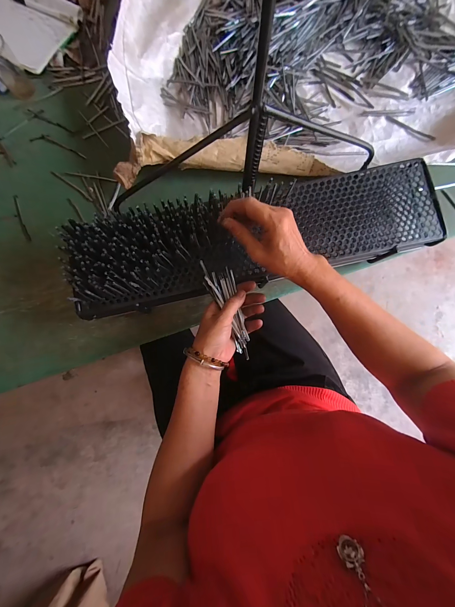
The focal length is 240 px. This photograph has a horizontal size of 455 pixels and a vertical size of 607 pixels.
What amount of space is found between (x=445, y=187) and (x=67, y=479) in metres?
1.571

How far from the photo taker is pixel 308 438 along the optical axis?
0.292 meters

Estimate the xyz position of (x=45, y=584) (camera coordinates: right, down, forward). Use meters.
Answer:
(-0.754, 1.163, 1.009)

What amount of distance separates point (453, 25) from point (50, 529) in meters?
2.037

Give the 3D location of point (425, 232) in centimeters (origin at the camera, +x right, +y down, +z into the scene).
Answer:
(33.2, -11.9, 40.7)

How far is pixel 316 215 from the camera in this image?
399 millimetres

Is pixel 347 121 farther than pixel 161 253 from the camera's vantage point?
Yes

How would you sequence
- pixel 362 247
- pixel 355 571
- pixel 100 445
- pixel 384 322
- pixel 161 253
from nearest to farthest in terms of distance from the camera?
pixel 355 571
pixel 384 322
pixel 161 253
pixel 362 247
pixel 100 445

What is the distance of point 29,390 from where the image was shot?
3.358ft

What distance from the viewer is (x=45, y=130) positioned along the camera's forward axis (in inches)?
19.53

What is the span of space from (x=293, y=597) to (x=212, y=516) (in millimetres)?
101

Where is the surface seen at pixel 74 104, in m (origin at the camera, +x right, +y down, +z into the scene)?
(-0.311, -0.404, 0.493)

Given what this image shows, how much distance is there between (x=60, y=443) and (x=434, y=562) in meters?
1.275

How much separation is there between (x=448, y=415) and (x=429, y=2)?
2.762 ft

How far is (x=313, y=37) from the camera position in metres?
0.508

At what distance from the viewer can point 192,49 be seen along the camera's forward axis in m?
0.504

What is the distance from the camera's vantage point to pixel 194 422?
1.062 feet

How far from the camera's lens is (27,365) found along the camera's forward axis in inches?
17.27

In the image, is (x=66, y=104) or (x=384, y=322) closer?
(x=384, y=322)

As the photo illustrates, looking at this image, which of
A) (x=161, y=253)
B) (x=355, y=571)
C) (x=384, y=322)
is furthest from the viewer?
(x=161, y=253)

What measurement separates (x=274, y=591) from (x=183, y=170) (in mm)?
559

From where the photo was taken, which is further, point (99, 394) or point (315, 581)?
point (99, 394)

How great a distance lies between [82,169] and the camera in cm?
48.5
